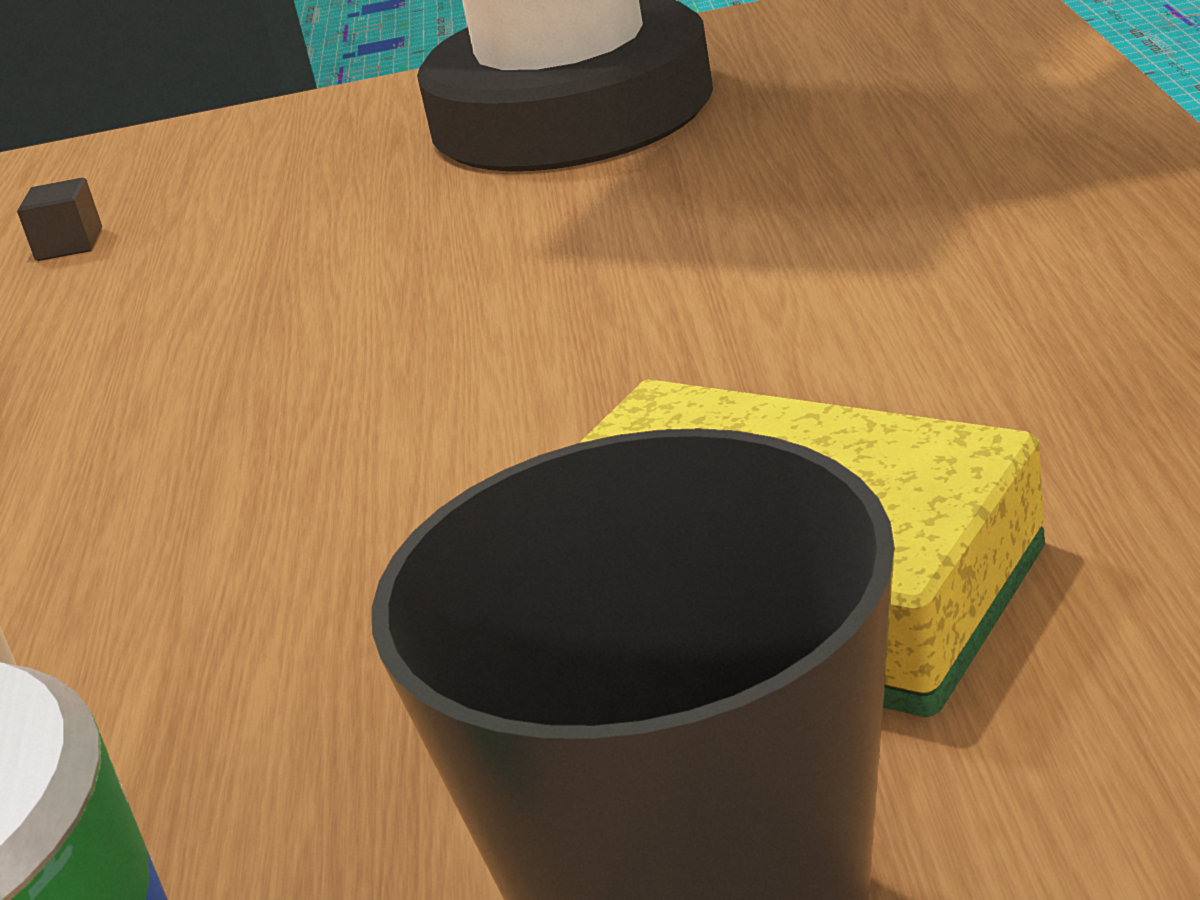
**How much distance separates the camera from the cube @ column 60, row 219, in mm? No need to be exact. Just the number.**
733

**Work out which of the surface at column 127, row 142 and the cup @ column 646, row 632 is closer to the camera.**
cup @ column 646, row 632

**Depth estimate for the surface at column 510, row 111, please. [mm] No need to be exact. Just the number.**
716

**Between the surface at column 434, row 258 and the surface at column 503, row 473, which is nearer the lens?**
surface at column 503, row 473

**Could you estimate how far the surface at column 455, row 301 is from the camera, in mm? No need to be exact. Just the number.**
637

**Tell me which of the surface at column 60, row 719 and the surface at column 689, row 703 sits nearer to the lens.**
surface at column 60, row 719

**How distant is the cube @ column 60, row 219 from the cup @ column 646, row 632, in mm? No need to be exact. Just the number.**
452

